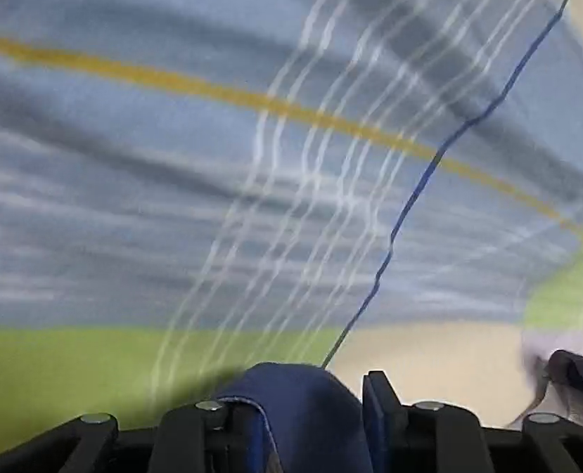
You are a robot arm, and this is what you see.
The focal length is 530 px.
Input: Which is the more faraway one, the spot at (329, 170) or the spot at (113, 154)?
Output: spot at (329, 170)
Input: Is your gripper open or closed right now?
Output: It looks open, with a gap between the dark jaws.
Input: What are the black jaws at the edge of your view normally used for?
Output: Gripping and holding objects
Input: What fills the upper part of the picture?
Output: Blue fabric with white and yellow stripes
